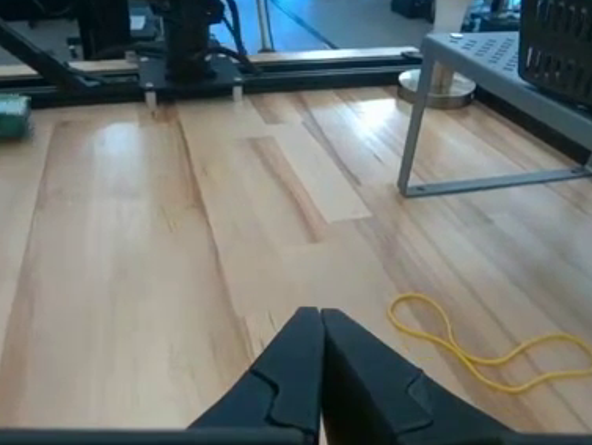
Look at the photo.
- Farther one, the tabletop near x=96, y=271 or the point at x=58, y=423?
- That would be the tabletop near x=96, y=271.
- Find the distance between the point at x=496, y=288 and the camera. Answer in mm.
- That's 359 mm.
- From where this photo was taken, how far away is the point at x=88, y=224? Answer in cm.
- About 40.2 cm from the camera.
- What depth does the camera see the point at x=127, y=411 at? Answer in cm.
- Roughly 25.9 cm from the viewpoint.
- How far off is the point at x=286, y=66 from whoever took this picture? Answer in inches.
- 28.1 in, roughly.
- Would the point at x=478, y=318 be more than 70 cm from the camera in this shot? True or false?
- False
